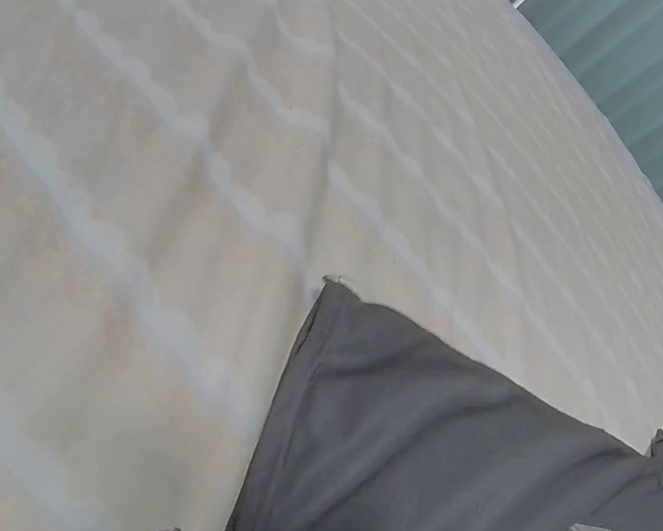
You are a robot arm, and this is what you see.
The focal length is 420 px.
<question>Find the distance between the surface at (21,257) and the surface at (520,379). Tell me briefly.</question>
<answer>Straight line: 31.1 centimeters.</answer>
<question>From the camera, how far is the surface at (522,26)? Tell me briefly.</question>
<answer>Looks like 94.2 centimeters.</answer>
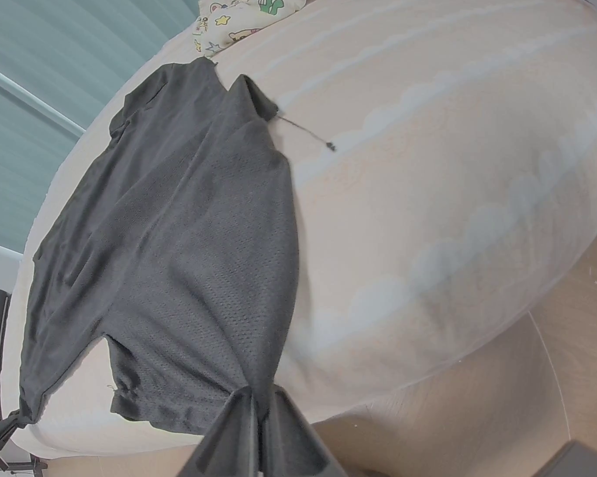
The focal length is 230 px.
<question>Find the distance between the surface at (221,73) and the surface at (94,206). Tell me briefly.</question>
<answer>Straight line: 24.1 centimeters.</answer>
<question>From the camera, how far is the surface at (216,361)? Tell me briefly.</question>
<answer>Looks like 9.1 centimeters.</answer>
